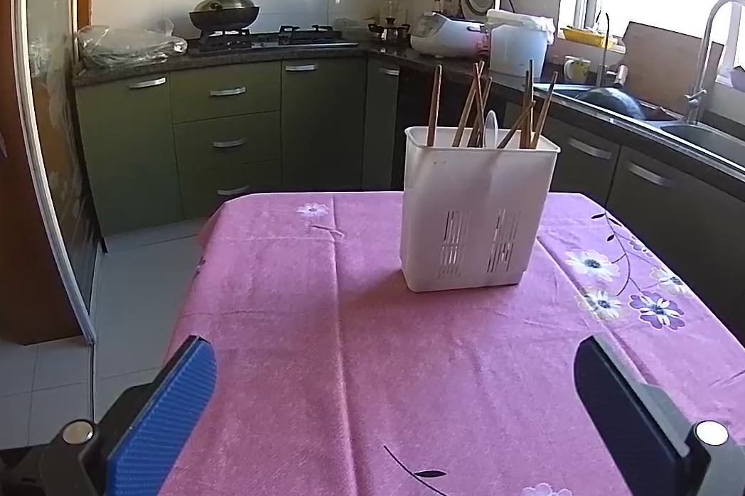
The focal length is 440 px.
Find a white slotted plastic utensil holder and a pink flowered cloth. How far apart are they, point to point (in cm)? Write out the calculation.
White slotted plastic utensil holder: pixel (470, 205), depth: about 39.9 cm
Pink flowered cloth: pixel (396, 481), depth: about 25.3 cm
Gap in the image plane: about 19.9 cm
Depth gap = 39.9 - 25.3 = 14.6 cm
Total distance = sqrt(gap in the image plane^2 + depth gap^2) = sqrt(19.9^2 + 14.6^2) = 24.7 cm
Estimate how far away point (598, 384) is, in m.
0.09
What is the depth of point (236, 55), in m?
1.57
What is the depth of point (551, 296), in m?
0.45
